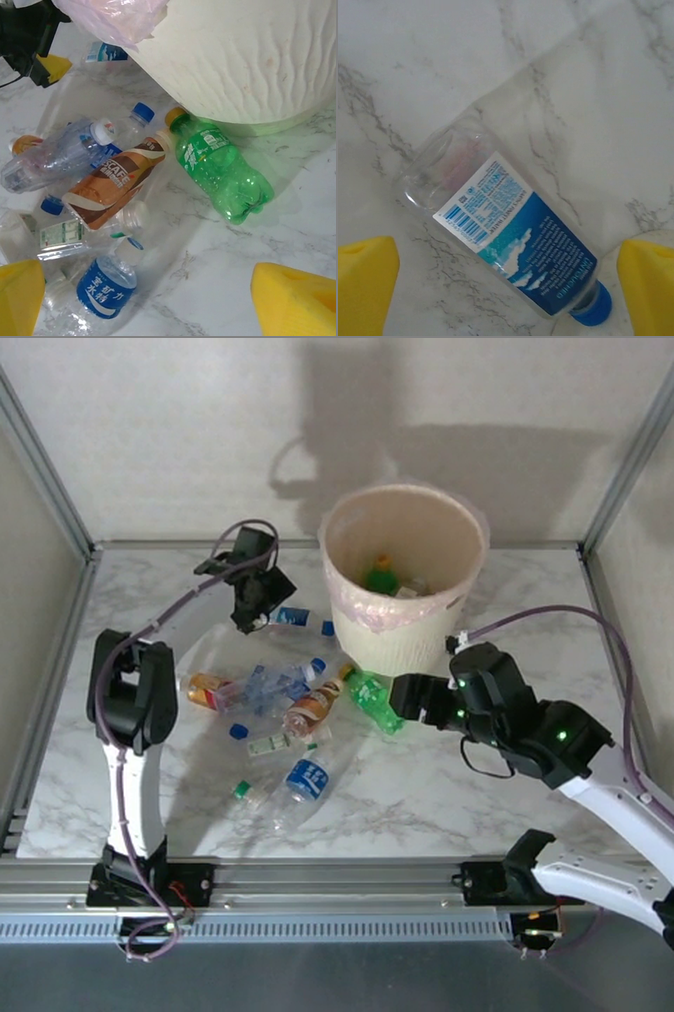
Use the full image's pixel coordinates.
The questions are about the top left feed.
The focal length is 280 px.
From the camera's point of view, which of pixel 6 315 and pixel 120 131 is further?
pixel 120 131

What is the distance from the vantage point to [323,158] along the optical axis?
31.0 cm

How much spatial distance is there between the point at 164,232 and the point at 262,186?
0.457ft

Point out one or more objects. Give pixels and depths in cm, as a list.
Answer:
- brown bottle [115, 183]: 31.4 cm
- liner [112, 17]: 15.0 cm

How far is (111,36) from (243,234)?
0.250 meters

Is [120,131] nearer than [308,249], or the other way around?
[308,249]

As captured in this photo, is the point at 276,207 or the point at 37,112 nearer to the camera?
the point at 276,207

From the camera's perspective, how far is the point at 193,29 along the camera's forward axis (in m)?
0.162

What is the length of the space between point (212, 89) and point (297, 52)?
0.217ft

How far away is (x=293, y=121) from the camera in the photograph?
316 mm

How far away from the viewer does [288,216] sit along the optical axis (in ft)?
1.010

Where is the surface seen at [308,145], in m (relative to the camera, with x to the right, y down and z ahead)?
(0.156, -0.025, 0.320)

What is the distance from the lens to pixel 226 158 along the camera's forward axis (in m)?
0.299

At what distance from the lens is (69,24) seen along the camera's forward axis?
0.581m

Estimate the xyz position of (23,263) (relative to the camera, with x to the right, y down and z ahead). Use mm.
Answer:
(-45, 30, 82)

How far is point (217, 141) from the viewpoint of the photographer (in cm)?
30.6

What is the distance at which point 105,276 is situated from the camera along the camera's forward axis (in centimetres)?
31.0

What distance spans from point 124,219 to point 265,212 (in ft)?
0.541
